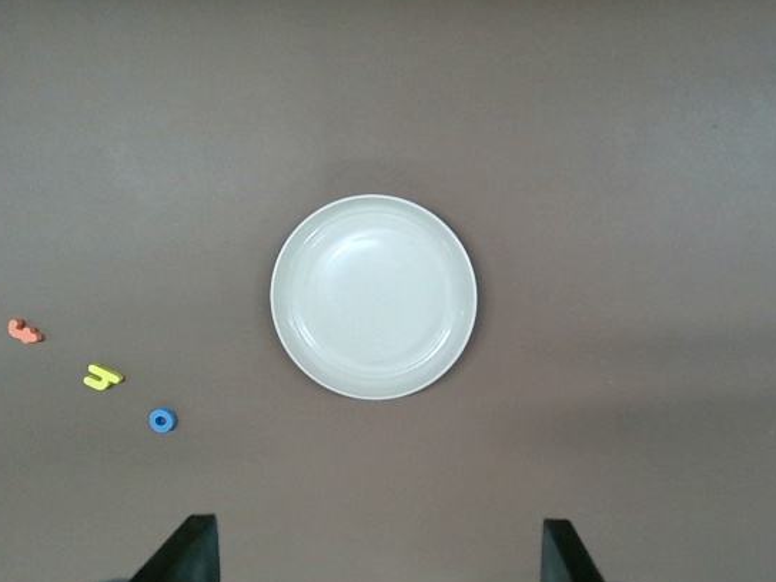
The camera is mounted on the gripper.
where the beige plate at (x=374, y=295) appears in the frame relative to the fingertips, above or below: above
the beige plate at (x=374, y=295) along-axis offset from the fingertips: 39.7 cm
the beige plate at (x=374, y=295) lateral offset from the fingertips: 3.2 cm to the left
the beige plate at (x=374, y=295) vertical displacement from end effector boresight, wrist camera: 4.8 cm up
